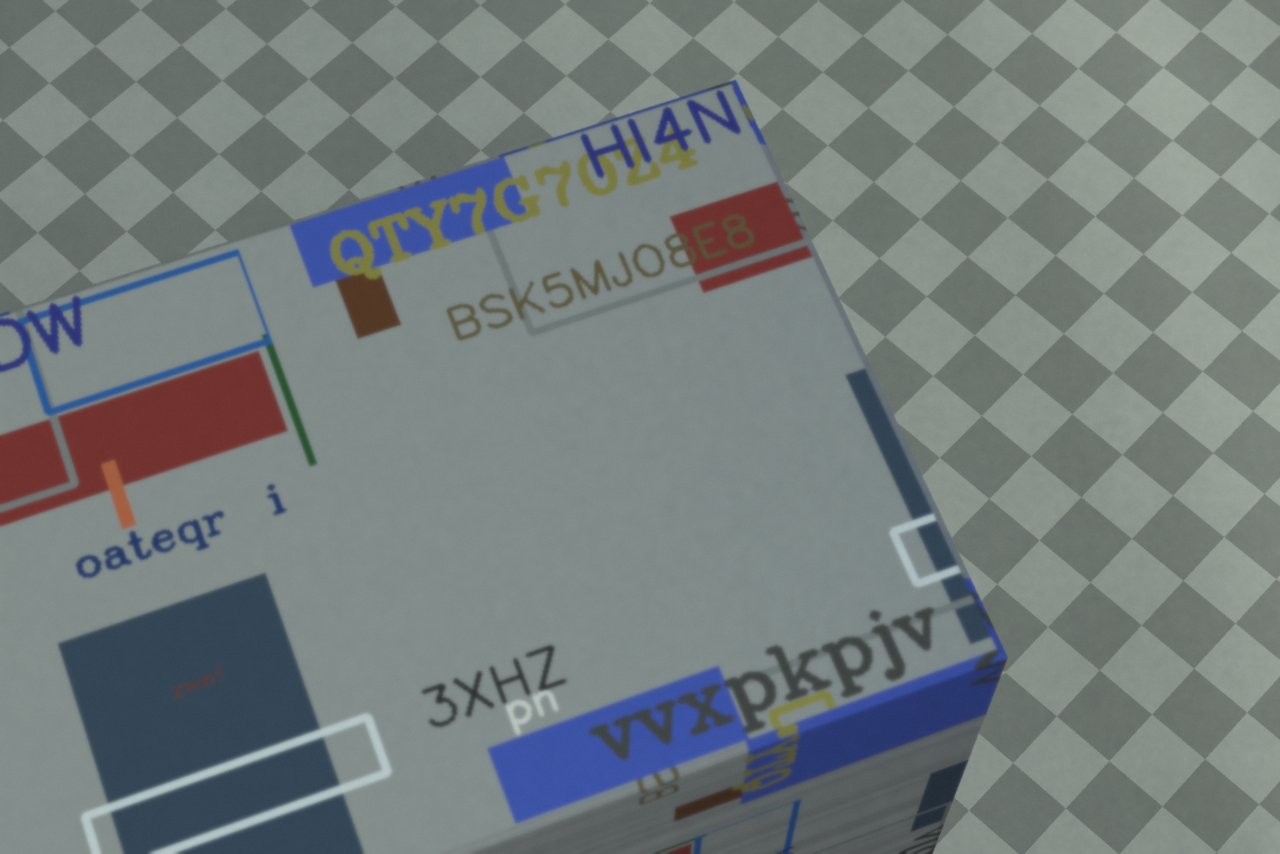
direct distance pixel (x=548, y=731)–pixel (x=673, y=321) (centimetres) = 4.1
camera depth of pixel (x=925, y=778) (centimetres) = 26.1
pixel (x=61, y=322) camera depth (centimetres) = 24.8
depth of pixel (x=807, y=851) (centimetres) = 26.9
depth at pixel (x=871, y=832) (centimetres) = 27.1
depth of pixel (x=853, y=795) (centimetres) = 25.7
